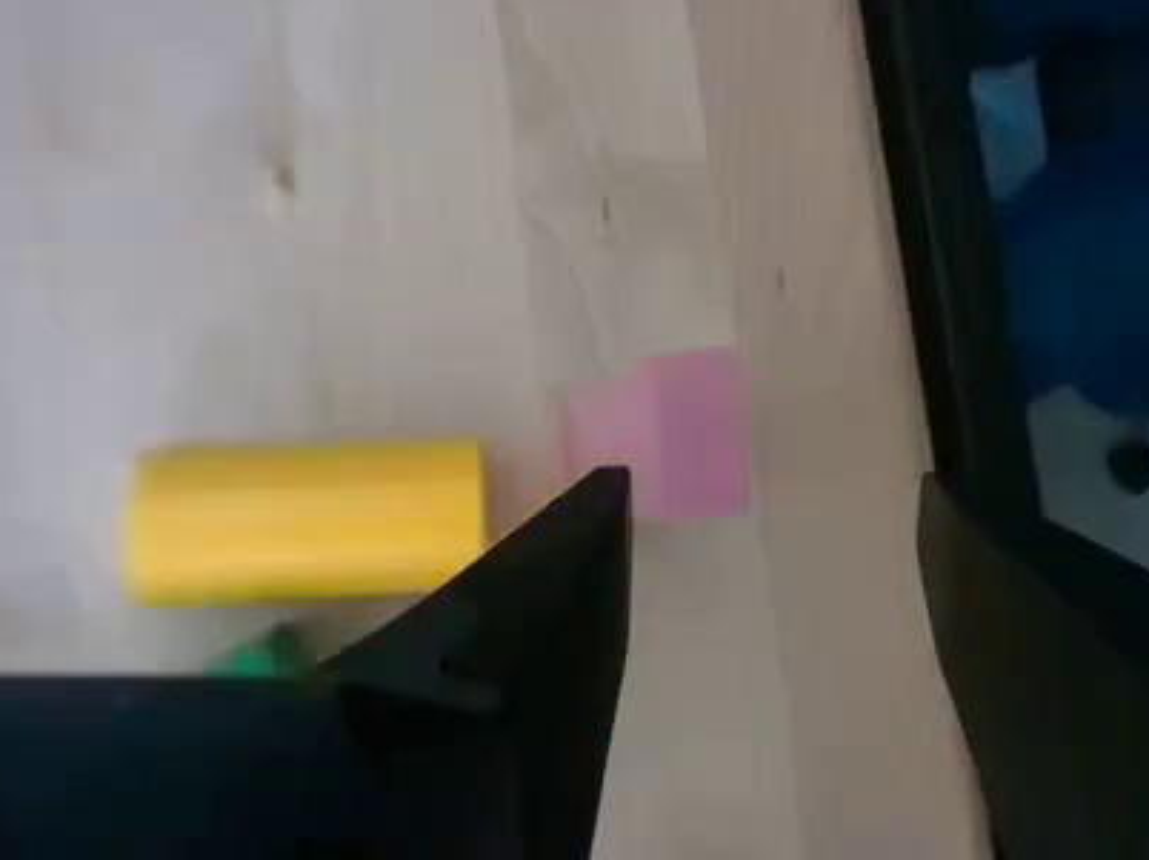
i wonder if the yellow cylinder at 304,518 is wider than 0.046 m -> no
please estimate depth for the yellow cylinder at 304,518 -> 16.1 cm
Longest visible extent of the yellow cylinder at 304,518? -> 6.0 cm
